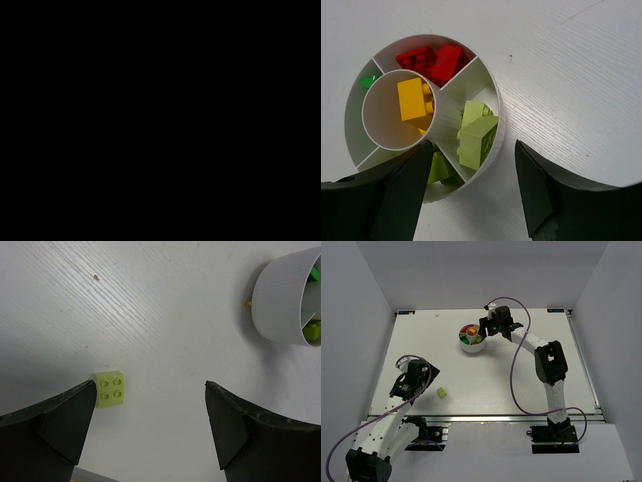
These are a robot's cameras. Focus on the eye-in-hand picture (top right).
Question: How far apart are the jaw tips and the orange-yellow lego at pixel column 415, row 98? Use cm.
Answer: It measures 5.6 centimeters.

